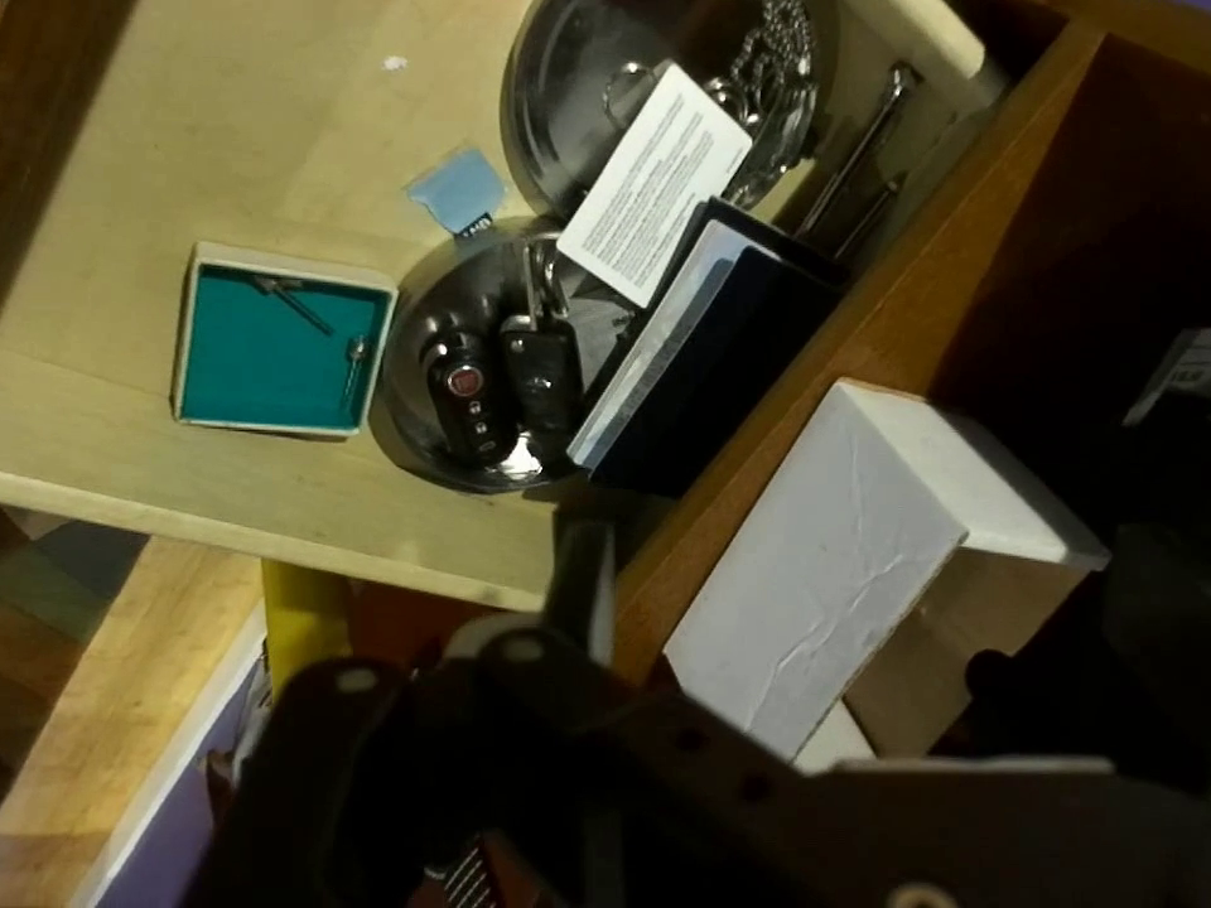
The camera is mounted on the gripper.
Question: Give the depth of the white card relative to the camera.
Answer: 37.8 cm

Question: Now find how far the dark booklet at (708, 348) is from the teal-lined box at (273, 341).
Answer: 17.5 cm

Question: Compute the real length of the white card.
Answer: 8.5 cm

